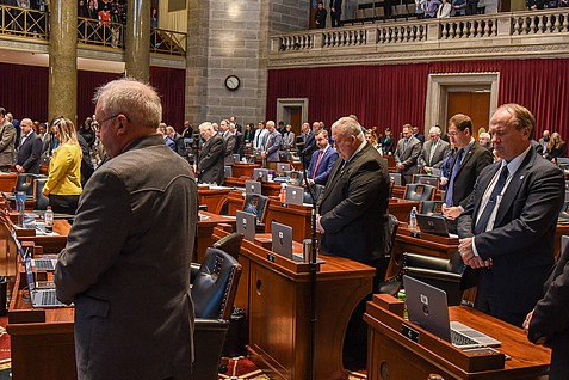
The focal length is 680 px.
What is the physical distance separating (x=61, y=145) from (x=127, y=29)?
11.2m

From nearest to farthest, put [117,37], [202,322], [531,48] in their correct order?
[202,322]
[531,48]
[117,37]

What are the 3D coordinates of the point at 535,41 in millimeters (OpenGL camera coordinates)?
(4863, 2880, -13143)

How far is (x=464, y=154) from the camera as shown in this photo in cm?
515

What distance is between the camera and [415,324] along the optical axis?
2391mm

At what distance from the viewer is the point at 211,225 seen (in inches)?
210

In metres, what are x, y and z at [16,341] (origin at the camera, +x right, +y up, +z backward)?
(-1.02, -0.58, -2.59)

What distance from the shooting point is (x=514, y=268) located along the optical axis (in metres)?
2.82

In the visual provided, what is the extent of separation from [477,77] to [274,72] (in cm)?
564

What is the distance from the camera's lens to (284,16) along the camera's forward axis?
17.8m

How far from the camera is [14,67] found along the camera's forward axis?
17.9 meters

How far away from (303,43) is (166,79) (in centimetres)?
377

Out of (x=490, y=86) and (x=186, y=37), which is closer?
(x=490, y=86)

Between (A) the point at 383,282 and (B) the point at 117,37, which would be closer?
(A) the point at 383,282

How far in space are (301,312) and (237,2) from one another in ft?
49.2

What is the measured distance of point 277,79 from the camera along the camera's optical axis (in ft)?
58.4

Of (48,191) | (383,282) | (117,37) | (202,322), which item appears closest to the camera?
(202,322)

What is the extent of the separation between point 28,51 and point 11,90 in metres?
3.15

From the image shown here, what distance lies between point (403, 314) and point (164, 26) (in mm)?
18767

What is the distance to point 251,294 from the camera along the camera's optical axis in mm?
4200

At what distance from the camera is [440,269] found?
3901 mm

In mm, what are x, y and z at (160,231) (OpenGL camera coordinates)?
(-352, -117, -1927)

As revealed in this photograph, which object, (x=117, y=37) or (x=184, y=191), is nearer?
(x=184, y=191)
